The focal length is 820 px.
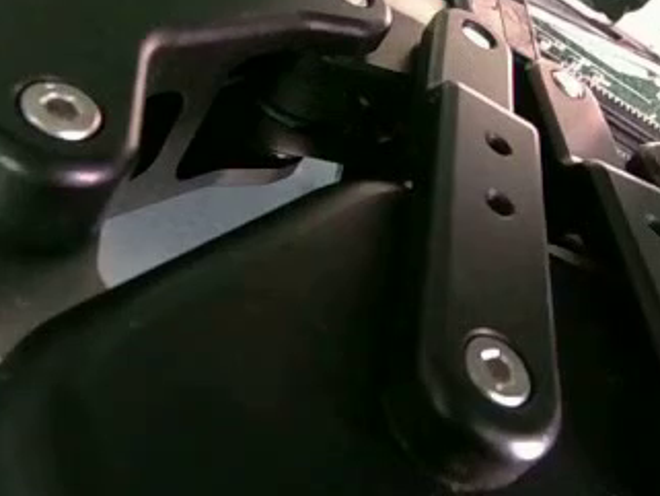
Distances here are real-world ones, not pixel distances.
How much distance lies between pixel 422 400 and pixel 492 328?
0.011 m

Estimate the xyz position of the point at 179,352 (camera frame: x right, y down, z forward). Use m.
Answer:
(-0.012, 0.008, 0.069)

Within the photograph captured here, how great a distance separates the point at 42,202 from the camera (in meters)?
0.074

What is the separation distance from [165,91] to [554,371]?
5.6 centimetres

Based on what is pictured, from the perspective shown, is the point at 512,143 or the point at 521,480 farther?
the point at 512,143

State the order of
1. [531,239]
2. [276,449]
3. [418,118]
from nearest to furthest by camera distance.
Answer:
[276,449] < [531,239] < [418,118]

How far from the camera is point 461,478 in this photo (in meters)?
0.069

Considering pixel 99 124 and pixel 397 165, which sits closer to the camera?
pixel 99 124

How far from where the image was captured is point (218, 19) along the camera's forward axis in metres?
0.097

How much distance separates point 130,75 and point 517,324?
4.5 cm

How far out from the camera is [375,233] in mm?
89

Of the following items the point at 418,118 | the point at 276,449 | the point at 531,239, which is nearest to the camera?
the point at 276,449

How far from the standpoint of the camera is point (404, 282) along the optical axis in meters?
0.082

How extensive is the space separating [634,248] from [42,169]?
0.066 m

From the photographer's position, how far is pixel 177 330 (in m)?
0.070

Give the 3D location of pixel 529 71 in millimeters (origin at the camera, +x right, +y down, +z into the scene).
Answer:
(33, -29, 130)

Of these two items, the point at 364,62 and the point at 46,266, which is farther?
the point at 364,62

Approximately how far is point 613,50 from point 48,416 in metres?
0.133

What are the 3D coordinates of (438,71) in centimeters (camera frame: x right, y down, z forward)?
(1.5, -2.4, 10.9)

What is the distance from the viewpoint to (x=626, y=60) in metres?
0.158

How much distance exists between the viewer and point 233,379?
0.069 meters

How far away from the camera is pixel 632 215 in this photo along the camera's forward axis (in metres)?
0.100
